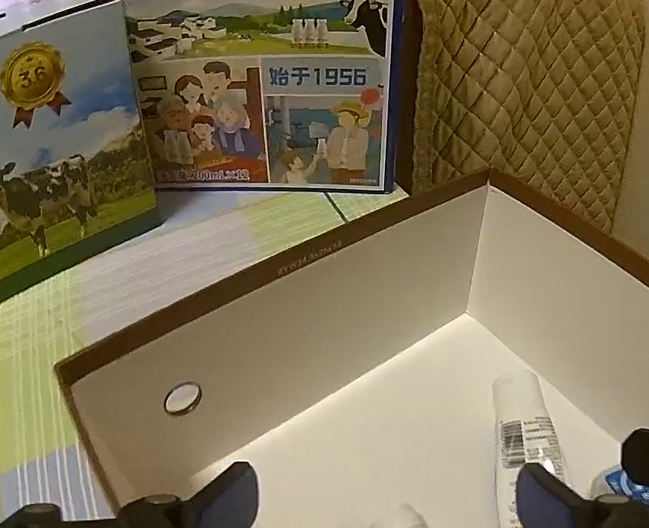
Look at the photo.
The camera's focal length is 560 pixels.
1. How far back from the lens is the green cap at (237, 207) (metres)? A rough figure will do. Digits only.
not in frame
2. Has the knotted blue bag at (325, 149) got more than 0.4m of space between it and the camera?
not in frame
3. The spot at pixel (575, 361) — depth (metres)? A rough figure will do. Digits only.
0.30
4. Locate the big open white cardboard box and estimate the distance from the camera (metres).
(328, 303), 0.28m
